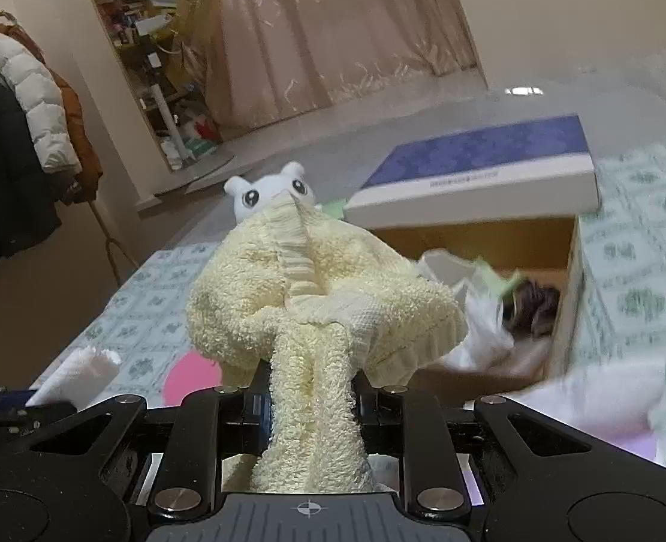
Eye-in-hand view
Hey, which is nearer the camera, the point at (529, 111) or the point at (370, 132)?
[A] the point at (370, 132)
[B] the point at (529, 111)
B
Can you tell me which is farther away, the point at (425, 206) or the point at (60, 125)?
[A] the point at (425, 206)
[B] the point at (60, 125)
B
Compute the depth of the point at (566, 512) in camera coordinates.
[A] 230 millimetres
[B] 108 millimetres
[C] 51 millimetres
C
